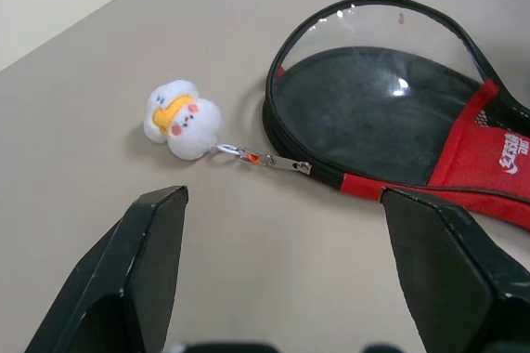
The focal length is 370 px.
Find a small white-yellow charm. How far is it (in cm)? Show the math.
Pixel: (181, 119)
Endpoints: (149, 97), (217, 141)
Size in pixels = √((217 − 149)² + (141 − 97)²) = 81 px
Actual size ≈ 5.7 cm
Depth = focal length × actual size ÷ size in pixels = 370 × 5.7 ÷ 81 = 26.0 cm
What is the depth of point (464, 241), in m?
0.068
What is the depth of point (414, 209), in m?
0.086
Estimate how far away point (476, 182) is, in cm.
22.6
